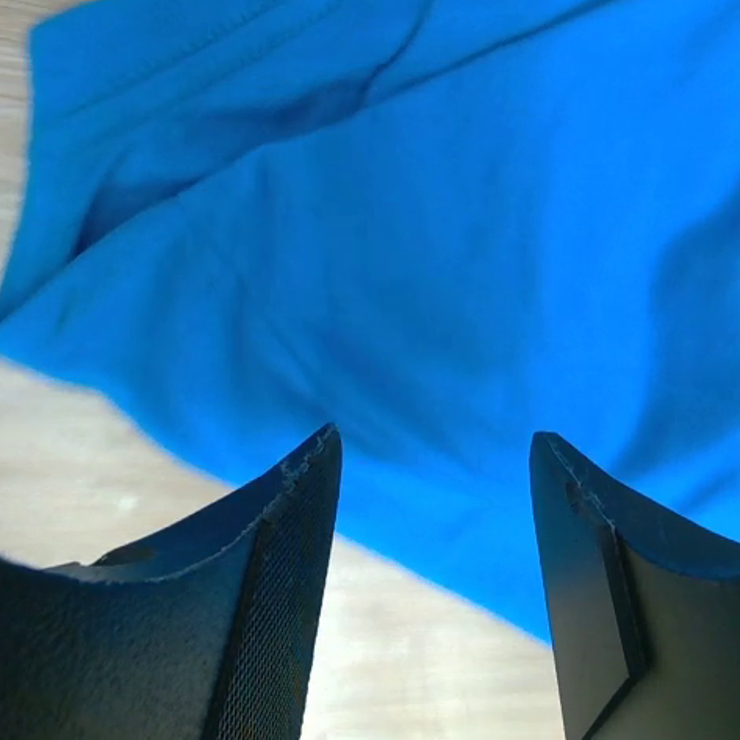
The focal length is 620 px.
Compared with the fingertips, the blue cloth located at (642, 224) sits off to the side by 55mm right.
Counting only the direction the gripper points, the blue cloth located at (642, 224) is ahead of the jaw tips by 54mm.
